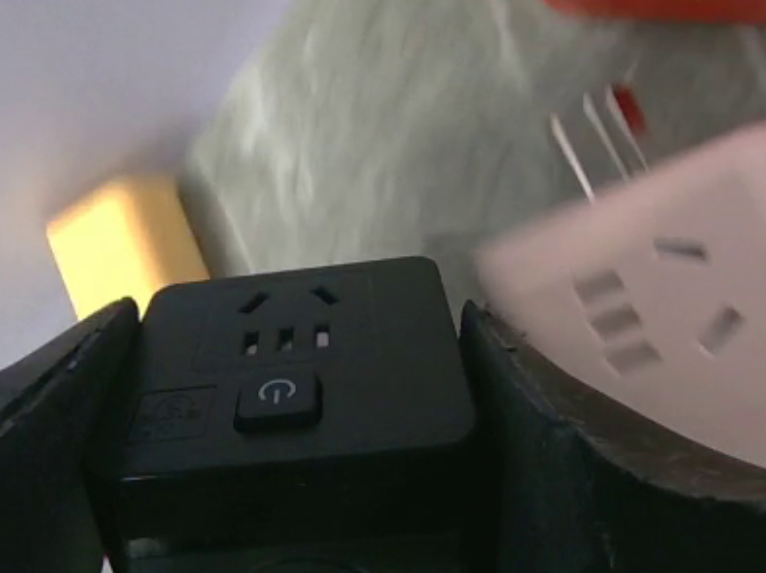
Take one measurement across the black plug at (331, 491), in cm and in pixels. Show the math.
Physical size ≈ 5.6 cm
Edge pixels: (101, 516), (491, 475)
Size in the image = √((491 − 101)² + (516 − 475)²) = 392 px
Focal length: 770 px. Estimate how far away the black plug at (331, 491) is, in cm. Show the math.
Depth = focal length × physical size ÷ size in the image = 770 × 5.6 ÷ 392 = 11.0 cm
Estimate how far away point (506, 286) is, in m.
0.138
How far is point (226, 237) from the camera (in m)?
0.237
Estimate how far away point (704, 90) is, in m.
0.168
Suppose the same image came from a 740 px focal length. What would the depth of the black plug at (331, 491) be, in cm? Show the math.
Depth = focal length × physical size ÷ size in the image = 740 × 5.6 ÷ 392 = 10.6 cm
